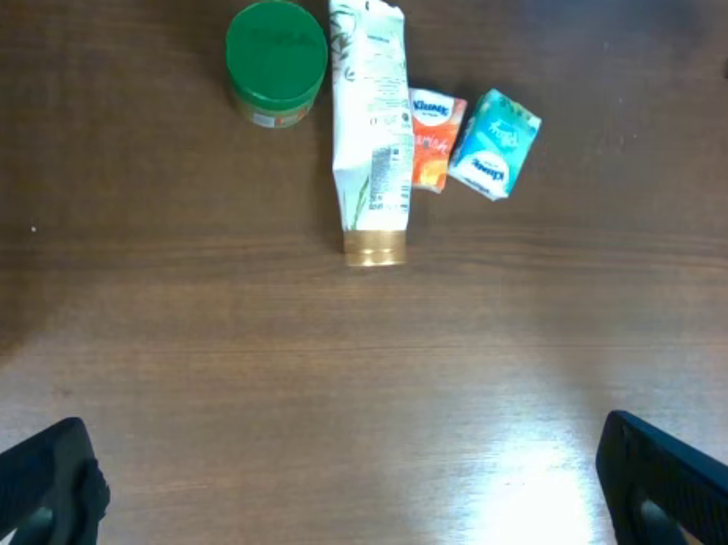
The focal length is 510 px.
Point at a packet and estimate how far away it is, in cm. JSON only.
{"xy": [437, 109], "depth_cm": 40.6}
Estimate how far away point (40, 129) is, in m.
0.384
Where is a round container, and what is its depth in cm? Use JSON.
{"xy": [276, 41], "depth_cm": 32.8}
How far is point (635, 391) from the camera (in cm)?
47.3
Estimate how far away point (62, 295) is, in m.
0.390
